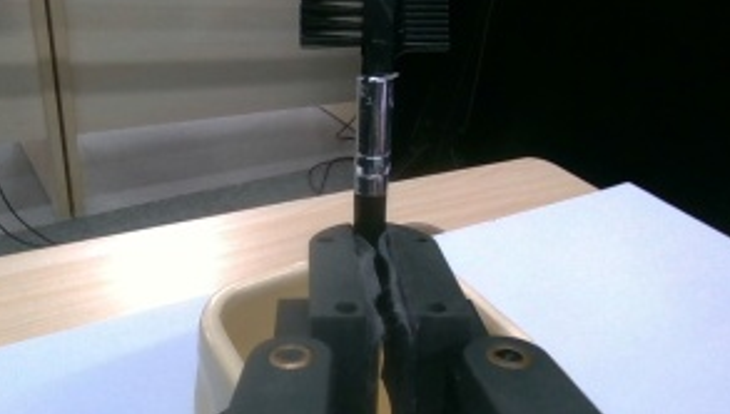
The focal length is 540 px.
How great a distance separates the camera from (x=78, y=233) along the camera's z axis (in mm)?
1331

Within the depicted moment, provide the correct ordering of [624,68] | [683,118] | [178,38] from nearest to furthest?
[683,118] → [624,68] → [178,38]

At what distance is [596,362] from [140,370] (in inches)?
9.81

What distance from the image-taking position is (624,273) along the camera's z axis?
40.7 centimetres

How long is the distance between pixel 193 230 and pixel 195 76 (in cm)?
113.4

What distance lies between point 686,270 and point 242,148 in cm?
148.5

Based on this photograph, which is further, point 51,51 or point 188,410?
point 51,51

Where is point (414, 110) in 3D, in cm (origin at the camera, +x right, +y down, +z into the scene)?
(12.5, -24.9, 144.9)

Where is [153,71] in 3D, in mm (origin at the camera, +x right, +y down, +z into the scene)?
(-528, -337, 1316)

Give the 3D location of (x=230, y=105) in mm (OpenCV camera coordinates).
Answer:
(-383, -284, 1515)

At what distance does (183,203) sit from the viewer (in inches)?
61.45

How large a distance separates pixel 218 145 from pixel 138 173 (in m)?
0.266

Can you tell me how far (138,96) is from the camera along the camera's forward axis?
52.08 inches

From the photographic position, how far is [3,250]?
120.6 centimetres

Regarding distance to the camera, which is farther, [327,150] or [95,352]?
[327,150]

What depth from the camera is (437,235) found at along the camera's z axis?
39.7cm

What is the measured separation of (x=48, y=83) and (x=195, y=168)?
542 mm

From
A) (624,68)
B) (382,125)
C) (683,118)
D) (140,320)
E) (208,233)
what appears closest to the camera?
(382,125)

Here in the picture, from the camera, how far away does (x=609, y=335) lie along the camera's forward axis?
0.340 m

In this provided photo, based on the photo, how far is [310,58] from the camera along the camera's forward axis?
161.5 centimetres

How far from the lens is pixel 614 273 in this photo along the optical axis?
404 millimetres

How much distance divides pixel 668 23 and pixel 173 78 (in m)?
1.081
